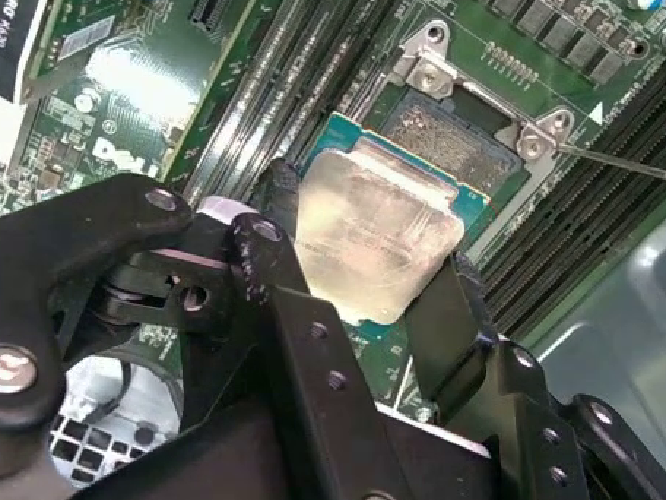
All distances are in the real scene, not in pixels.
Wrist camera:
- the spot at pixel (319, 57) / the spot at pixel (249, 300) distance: 12.5 cm.
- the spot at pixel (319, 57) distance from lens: 19.7 cm.
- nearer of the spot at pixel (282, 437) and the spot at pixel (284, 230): The spot at pixel (282, 437).
